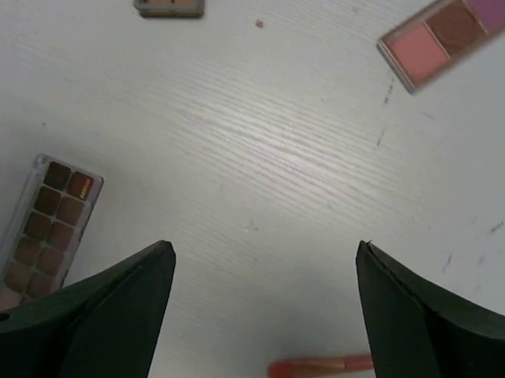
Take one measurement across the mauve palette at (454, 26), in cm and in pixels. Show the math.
Real size ≈ 4.6 cm
Edges: (437, 0), (472, 51)
Apparent size = √((472 - 437)² + (51 - 0)²) = 62 px
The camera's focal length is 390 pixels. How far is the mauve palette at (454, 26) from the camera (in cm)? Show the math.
Depth = focal length · real size / apparent size = 390 · 4.6 / 62 = 28.9 cm
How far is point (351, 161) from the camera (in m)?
0.291
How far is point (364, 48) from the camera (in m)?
0.293
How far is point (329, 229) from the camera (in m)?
0.291
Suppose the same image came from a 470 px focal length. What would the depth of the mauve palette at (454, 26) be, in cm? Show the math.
Depth = focal length · real size / apparent size = 470 · 4.6 / 62 = 34.9 cm
